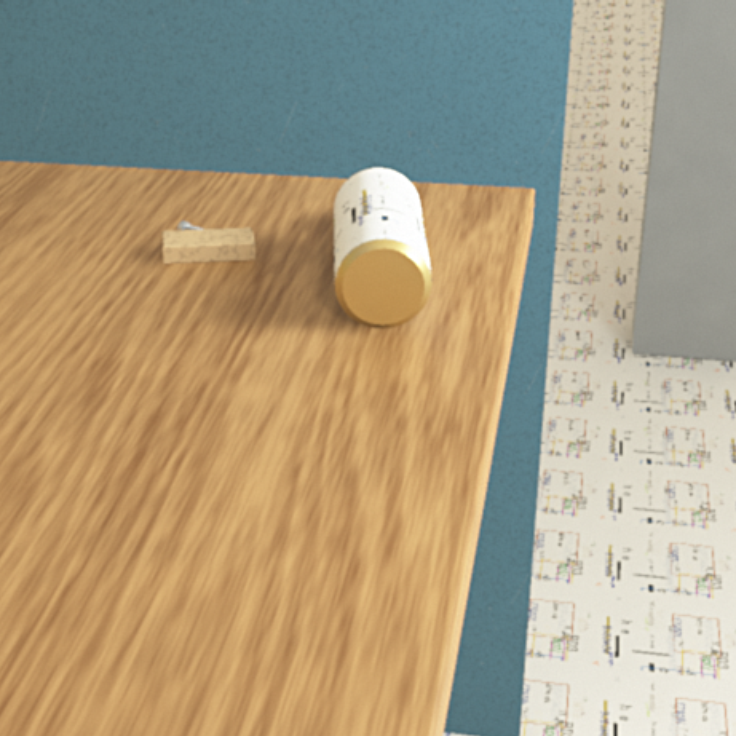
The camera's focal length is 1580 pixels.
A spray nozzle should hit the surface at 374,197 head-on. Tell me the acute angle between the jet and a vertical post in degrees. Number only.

7

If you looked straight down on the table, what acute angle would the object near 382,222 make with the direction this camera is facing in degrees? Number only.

2

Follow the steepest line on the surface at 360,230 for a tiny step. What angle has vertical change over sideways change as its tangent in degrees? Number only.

29

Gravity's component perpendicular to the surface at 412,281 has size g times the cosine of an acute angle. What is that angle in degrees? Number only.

90

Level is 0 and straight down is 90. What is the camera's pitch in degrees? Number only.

25

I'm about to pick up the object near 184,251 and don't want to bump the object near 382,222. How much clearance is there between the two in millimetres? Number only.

50

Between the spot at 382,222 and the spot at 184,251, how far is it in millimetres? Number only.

147

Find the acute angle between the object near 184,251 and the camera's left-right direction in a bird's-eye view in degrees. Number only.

8

